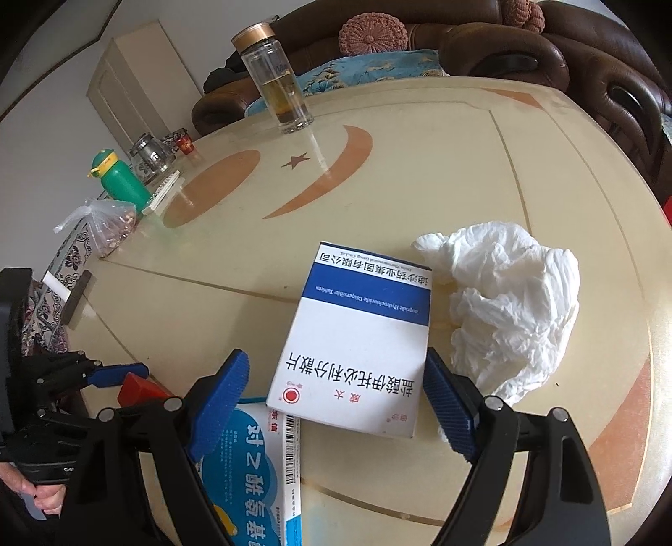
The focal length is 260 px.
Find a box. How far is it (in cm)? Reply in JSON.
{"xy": [351, 364], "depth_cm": 10.2}
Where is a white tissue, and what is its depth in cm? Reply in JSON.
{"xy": [514, 304], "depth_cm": 8.1}
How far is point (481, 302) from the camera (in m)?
0.090
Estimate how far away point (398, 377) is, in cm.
10.0
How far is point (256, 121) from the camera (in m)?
0.539
